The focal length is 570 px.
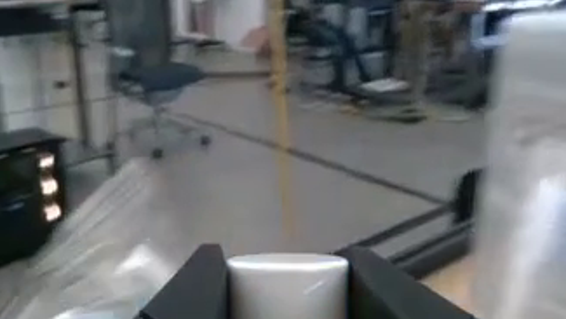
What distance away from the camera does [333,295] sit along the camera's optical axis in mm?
83

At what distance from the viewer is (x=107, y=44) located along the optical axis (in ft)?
11.195

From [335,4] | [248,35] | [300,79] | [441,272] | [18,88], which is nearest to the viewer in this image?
[441,272]

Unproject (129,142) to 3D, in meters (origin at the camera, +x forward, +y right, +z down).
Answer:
(3.706, -1.029, -0.115)

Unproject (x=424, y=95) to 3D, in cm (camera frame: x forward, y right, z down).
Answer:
(479.6, 115.5, -53.1)

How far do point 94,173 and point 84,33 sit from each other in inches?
30.48

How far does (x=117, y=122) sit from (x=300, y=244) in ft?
6.420

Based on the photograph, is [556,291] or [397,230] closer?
[556,291]

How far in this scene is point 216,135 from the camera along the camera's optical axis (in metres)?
3.960

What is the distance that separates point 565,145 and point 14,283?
218.9 cm

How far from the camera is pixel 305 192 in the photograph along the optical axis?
2.977 metres

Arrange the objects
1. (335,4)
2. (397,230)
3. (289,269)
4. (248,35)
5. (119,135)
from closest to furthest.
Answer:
(289,269), (397,230), (119,135), (335,4), (248,35)

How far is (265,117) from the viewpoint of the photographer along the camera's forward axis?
4344 mm

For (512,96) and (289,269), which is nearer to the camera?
(289,269)

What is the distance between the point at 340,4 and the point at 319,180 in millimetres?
2085

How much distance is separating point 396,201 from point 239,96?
245.3cm

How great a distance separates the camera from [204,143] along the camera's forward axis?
12.342 feet

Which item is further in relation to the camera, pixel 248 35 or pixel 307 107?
pixel 248 35

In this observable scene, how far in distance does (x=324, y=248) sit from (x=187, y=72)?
1719 mm

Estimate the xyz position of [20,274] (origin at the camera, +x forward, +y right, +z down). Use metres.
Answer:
(2.138, -1.040, 0.455)

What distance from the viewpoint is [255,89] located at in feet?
17.140

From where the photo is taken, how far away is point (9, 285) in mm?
2048

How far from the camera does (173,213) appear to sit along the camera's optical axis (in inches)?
106.79
